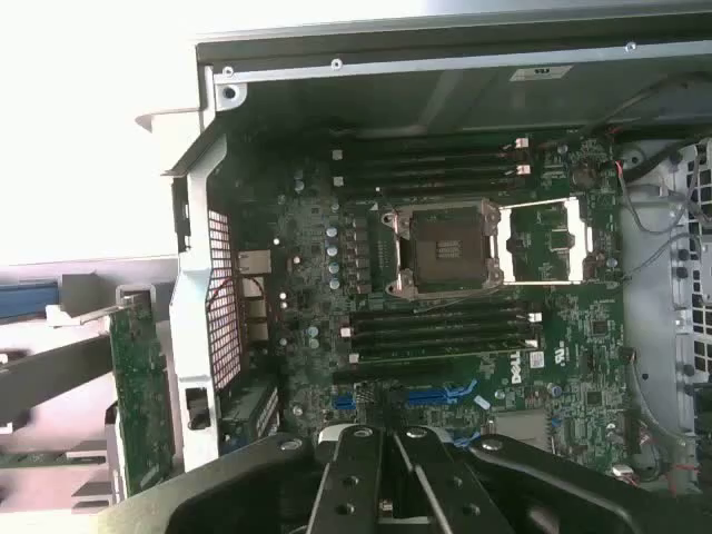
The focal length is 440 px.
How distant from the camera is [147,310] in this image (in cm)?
32.7

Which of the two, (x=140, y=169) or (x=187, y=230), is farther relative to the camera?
(x=140, y=169)

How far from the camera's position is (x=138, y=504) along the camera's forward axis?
0.081 m

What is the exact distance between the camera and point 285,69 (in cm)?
19.9

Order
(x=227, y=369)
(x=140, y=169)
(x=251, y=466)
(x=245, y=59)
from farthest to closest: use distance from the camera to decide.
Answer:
(x=140, y=169) > (x=227, y=369) > (x=245, y=59) > (x=251, y=466)

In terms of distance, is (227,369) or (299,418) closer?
(227,369)

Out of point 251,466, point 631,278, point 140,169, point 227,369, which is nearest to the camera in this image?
point 251,466

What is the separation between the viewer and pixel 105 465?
0.361 m

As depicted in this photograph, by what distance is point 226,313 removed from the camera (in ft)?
0.959

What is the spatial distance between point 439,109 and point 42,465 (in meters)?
0.404

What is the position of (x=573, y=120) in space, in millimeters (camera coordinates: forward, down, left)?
(339, -118, -170)

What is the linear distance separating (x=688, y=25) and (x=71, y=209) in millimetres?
438

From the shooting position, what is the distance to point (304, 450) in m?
0.101

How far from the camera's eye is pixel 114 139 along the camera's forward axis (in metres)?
0.367

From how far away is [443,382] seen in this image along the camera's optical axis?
14.00 inches

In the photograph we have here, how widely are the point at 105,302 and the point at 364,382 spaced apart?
22.8 centimetres

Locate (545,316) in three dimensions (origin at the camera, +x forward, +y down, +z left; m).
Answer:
(0.356, 0.036, -0.156)

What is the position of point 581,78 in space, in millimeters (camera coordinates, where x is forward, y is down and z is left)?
(252, -113, -132)

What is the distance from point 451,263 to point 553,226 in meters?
0.090

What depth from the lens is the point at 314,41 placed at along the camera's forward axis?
0.649 feet

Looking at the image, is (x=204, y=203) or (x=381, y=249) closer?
(x=204, y=203)

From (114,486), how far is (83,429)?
0.315 feet

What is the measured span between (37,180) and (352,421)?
33.3 cm
